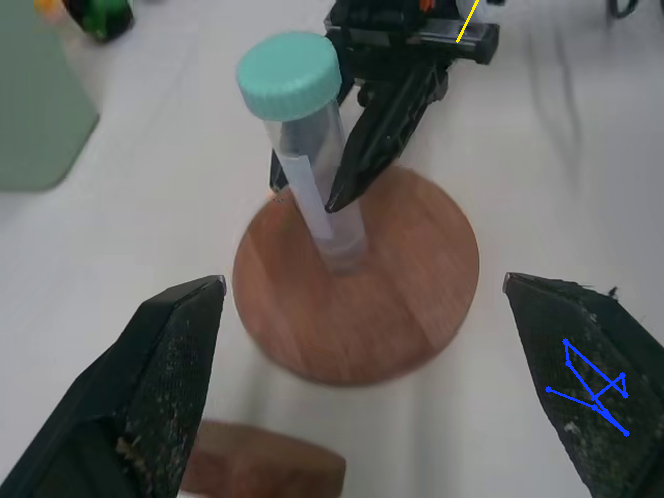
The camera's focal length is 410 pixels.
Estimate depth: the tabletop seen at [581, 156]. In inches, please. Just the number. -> 9.7
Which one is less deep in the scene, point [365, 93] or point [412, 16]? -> point [412, 16]
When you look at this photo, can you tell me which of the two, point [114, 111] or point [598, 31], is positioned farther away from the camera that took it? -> point [114, 111]
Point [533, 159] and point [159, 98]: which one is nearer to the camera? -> point [533, 159]
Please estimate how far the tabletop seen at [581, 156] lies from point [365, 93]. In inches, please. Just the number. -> 5.7
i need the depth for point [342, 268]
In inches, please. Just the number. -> 8.9
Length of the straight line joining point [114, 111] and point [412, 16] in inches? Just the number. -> 11.7
